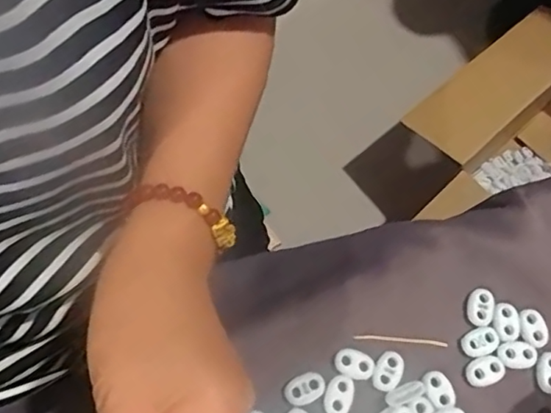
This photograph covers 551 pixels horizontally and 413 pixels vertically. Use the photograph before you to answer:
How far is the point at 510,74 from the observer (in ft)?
3.117

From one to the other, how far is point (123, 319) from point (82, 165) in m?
0.082

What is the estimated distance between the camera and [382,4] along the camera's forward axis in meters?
1.179

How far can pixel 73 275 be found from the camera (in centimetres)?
33.0

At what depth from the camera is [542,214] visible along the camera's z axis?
34.7 centimetres

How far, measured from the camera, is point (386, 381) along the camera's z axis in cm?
30.7

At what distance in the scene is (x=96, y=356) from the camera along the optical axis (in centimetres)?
23.4

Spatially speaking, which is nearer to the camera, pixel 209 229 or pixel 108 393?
pixel 108 393

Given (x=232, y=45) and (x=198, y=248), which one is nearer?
(x=198, y=248)

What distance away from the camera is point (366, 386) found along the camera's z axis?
1.016ft

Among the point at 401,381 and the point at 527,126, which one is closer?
the point at 401,381

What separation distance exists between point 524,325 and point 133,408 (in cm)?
22.5

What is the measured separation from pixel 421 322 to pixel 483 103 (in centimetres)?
78.8

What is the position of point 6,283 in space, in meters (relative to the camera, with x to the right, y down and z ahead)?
(-0.139, 0.040, 0.293)

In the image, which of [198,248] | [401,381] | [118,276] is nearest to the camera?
[118,276]

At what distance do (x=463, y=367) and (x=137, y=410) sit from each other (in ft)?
0.609

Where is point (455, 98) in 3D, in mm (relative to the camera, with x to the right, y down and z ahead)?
(341, -205, 1036)

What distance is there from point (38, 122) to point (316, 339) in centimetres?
18.7

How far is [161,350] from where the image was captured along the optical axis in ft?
0.747

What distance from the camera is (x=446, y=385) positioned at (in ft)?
1.003

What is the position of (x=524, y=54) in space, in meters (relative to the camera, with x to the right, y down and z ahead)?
(0.418, -0.255, 0.913)

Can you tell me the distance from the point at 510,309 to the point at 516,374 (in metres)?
0.037

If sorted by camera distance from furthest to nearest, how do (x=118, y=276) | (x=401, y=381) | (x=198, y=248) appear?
1. (x=401, y=381)
2. (x=198, y=248)
3. (x=118, y=276)
